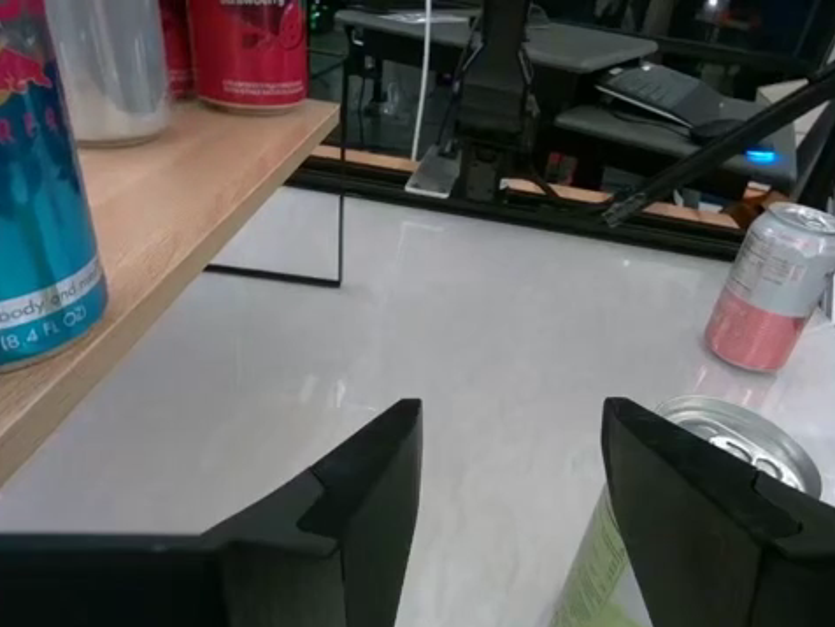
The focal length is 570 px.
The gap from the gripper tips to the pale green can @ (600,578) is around 125 mm.
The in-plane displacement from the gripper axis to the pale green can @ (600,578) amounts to 41 mm to the right and 100 mm down.
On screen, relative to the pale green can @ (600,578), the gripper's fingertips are higher.
